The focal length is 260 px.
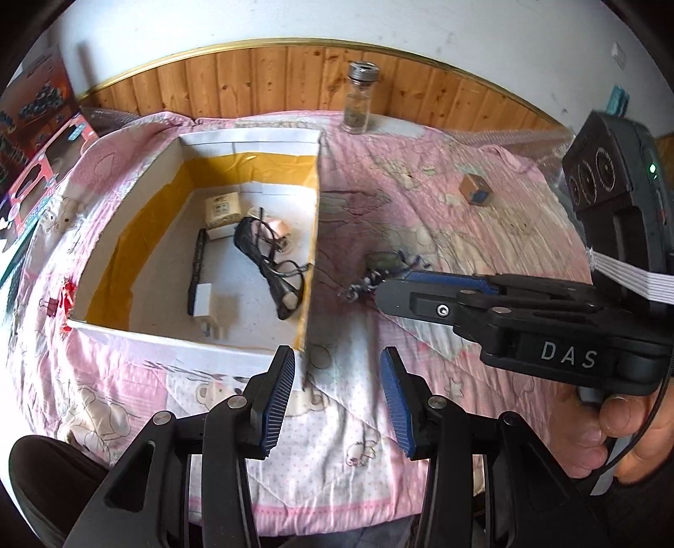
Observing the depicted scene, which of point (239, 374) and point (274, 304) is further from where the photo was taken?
point (274, 304)

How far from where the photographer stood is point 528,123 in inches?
21.40

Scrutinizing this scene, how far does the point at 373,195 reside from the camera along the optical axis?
1.404ft

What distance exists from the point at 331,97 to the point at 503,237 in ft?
1.771

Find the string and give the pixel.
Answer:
(367,287)

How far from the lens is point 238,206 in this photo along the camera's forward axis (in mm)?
349

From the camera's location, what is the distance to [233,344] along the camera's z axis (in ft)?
0.882

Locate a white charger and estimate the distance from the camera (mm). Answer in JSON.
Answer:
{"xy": [202, 302], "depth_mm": 259}

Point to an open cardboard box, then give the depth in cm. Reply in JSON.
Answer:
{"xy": [249, 137], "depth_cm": 30.9}

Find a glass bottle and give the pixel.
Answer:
[358,101]

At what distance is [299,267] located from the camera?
1.073 ft

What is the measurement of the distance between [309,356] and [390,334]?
0.098 metres

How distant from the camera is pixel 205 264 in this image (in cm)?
31.8

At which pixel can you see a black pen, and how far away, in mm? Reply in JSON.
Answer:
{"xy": [198, 257], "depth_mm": 309}

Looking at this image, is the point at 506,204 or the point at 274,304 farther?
the point at 506,204

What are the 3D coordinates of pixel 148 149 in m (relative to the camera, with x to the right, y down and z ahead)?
(-0.492, -0.357, 0.471)

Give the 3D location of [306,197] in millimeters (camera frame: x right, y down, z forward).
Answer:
(-49, -145, 405)

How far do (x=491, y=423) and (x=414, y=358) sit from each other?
22.8 centimetres

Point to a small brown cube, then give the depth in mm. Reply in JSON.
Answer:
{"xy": [476, 190], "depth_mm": 434}

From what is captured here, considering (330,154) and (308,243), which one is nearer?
(308,243)

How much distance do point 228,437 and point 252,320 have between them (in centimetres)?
23.6

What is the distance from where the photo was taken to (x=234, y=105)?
21.12 inches

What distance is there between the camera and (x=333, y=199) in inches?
16.18
